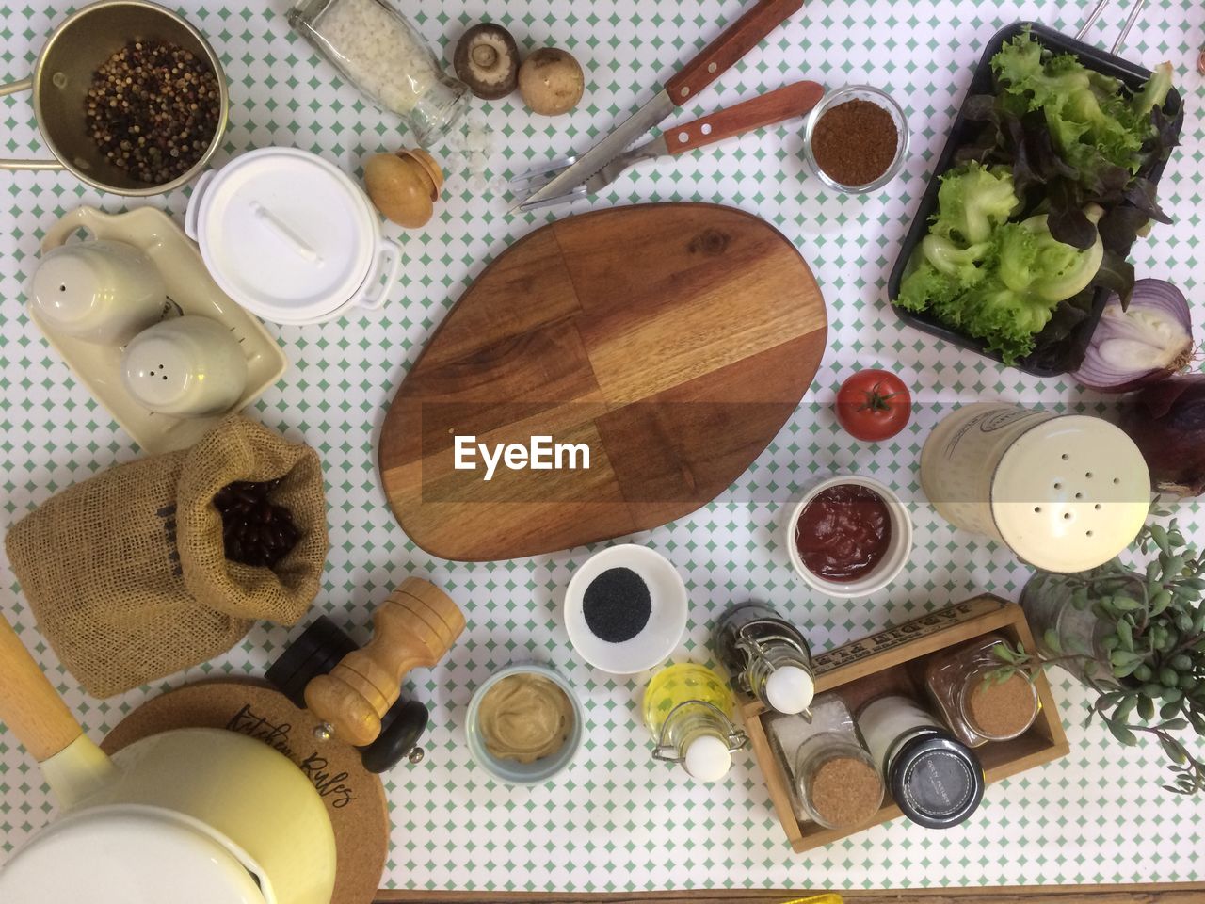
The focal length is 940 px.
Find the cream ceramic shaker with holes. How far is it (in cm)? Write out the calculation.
Pixel: (1039, 483)
Endpoints: (923, 450), (1145, 512)
Span in the image = √((1145 - 923)² + (512 - 450)²) = 230 px
True span ≈ 13.3 cm
Depth = focal length × true span / span in the image = 940 × 13.3 / 230 = 54.4 cm
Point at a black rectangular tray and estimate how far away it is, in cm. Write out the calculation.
Pixel: (969, 133)
Endpoints: (930, 332), (1072, 39)
Span in the image = √((1072 - 930)² + (332 - 39)²) = 326 px
True span ≈ 20.7 cm
Depth = focal length × true span / span in the image = 940 × 20.7 / 326 = 59.7 cm
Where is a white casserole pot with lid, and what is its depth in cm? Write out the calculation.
Pixel: (291, 236)
Endpoints: (194, 190), (390, 284)
Span in the image = √((390 - 194)² + (284 - 190)²) = 217 px
True span ≈ 13.3 cm
Depth = focal length × true span / span in the image = 940 × 13.3 / 217 = 57.6 cm
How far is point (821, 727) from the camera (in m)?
0.611
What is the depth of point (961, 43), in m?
0.615
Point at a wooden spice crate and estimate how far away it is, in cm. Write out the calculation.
Pixel: (903, 676)
Endpoints: (758, 763), (1033, 648)
Span in the image = √((1033 - 758)² + (763 - 648)²) = 298 px
True span ≈ 19.3 cm
Depth = focal length × true span / span in the image = 940 × 19.3 / 298 = 60.9 cm
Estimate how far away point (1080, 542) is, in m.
0.546
